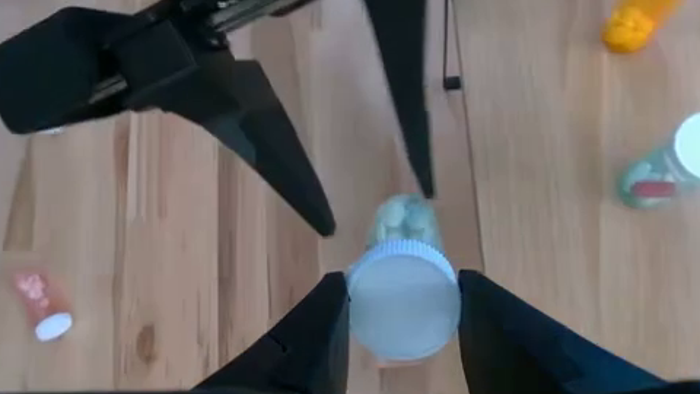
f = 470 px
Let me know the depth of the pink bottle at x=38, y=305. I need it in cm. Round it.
~42 centimeters

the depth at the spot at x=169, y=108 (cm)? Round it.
~15 centimeters

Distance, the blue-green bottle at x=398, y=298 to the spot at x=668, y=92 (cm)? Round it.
~20 centimeters

